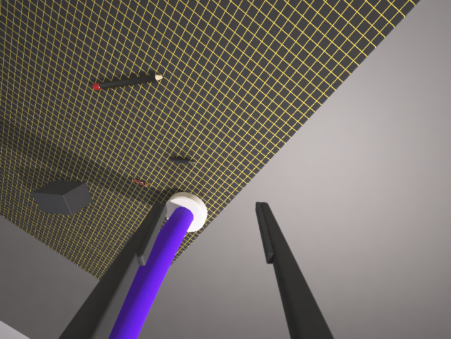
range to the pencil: 13.5 inches
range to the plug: 15.2 inches
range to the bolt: 17.0 inches
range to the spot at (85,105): 15.4 inches
